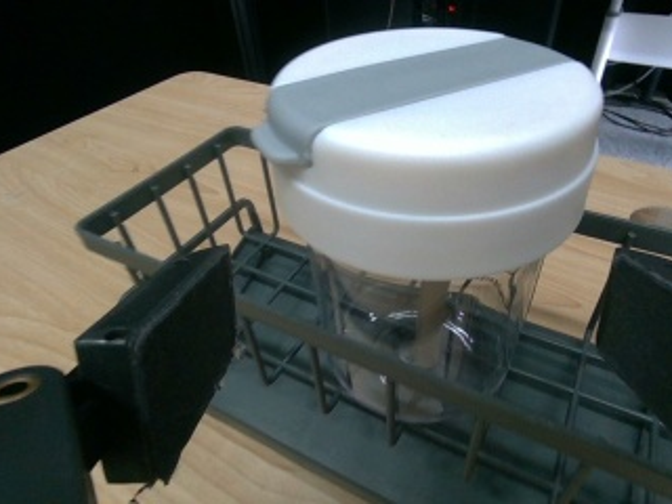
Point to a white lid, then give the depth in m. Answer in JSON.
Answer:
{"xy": [435, 137], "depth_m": 0.086}

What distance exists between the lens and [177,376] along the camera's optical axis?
73 mm

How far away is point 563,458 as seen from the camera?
168 millimetres

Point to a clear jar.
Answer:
[421, 339]

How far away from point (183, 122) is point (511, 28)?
145.0 centimetres

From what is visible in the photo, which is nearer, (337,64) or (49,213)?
(337,64)

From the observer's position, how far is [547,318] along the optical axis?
0.823 ft

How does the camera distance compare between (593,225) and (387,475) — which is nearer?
(593,225)

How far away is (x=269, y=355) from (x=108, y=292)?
0.14 m

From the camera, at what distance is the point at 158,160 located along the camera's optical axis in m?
0.42

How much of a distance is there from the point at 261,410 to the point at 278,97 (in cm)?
14.9

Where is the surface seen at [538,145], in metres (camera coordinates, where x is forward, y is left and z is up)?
(0.085, -0.039, 0.020)

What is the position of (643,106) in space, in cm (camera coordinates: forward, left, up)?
(157.3, -112.3, 53.4)

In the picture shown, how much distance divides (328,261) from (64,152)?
0.43 m

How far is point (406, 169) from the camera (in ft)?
0.28

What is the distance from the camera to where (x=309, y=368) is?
21.2cm

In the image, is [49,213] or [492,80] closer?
[492,80]

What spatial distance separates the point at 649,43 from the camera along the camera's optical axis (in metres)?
1.27

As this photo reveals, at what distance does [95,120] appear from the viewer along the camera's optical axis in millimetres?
501
